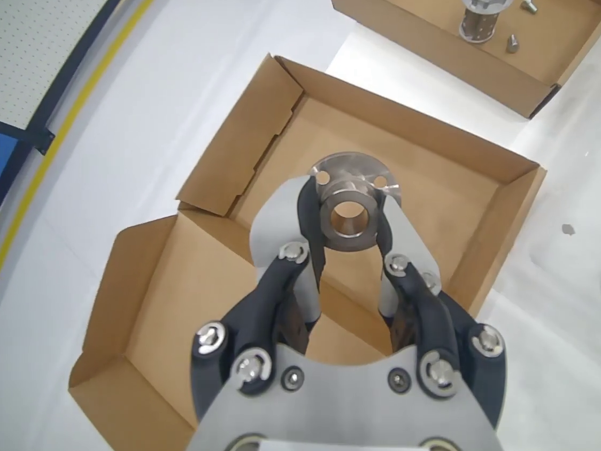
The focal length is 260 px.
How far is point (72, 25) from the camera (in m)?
1.22
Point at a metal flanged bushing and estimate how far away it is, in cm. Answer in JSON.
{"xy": [351, 181], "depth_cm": 13.8}
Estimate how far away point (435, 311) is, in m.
0.07
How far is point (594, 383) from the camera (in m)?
0.23
